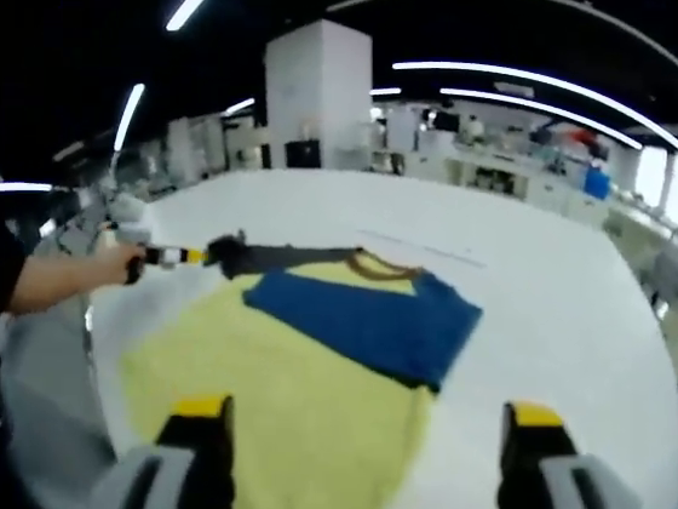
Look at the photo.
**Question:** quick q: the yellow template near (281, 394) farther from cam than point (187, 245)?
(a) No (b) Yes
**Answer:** a

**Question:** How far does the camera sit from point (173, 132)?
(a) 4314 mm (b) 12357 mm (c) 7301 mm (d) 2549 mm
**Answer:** a

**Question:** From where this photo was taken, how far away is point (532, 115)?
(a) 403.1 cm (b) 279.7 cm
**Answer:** a

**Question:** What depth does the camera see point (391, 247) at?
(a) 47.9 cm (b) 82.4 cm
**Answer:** a

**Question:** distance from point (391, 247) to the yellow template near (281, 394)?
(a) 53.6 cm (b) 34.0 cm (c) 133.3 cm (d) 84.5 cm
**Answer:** b

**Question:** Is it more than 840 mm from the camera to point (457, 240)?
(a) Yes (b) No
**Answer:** b

